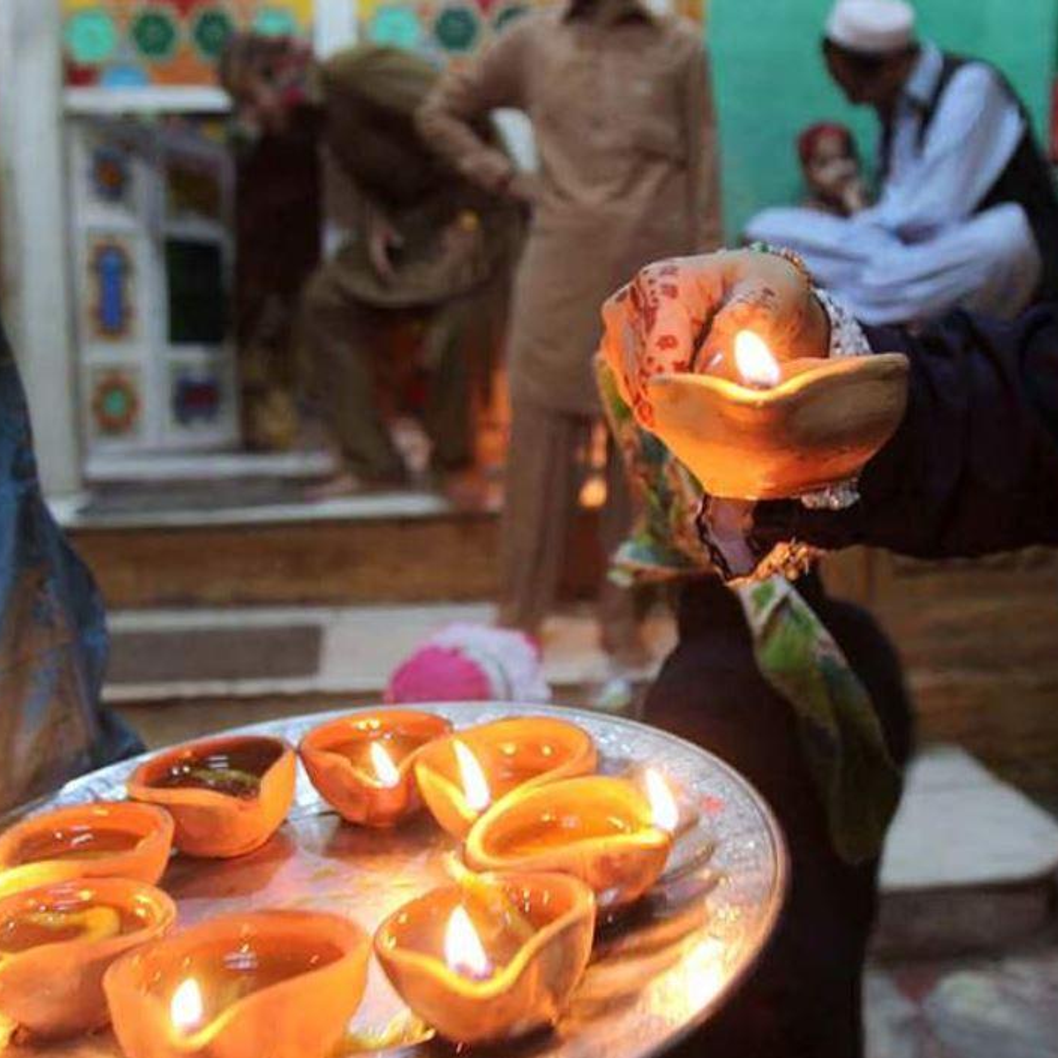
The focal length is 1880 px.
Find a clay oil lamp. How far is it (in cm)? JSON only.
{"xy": [779, 419], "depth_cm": 59.6}
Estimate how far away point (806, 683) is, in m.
0.806
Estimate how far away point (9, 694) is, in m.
0.755
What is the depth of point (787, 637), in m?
0.806
